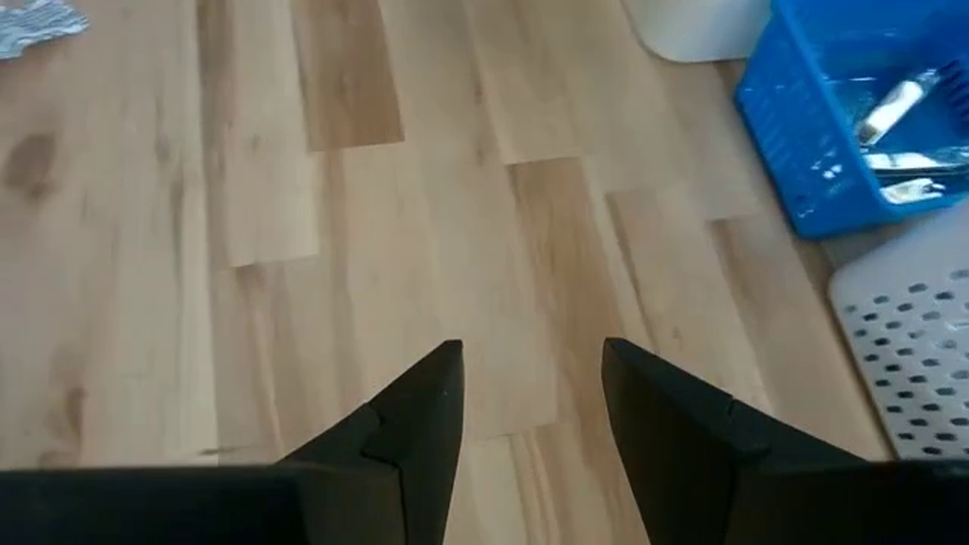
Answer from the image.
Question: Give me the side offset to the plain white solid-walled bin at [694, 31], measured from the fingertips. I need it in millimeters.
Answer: 89 millimeters right

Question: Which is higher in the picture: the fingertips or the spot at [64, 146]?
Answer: the spot at [64, 146]

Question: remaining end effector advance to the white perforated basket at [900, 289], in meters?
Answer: approx. 0.08 meters

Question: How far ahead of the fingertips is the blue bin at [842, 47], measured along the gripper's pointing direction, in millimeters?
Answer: approx. 184 millimeters

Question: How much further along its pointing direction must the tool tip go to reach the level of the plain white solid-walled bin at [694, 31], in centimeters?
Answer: approx. 18 centimeters

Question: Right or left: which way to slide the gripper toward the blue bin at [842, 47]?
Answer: right

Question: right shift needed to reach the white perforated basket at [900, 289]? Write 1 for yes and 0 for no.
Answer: 1

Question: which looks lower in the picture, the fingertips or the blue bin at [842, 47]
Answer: the fingertips

